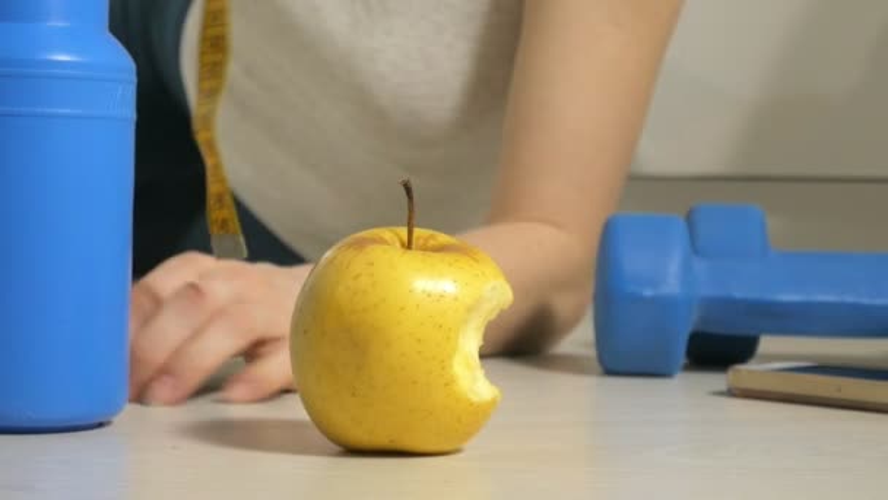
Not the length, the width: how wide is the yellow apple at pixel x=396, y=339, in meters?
For the yellow apple at pixel x=396, y=339, the width is 0.065m.
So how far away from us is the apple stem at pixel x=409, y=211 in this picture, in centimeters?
Looking through the camera, the apple stem at pixel x=409, y=211 is about 81.1cm away.
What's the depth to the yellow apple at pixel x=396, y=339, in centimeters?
The z-distance from the camera to the yellow apple at pixel x=396, y=339 is 79.3cm.
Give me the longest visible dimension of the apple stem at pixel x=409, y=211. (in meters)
From one end to the other, the apple stem at pixel x=409, y=211 is roughly 0.025m.
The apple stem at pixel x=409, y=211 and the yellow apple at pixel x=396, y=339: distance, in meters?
Taking depth into account, the apple stem at pixel x=409, y=211 and the yellow apple at pixel x=396, y=339 are 0.048m apart.
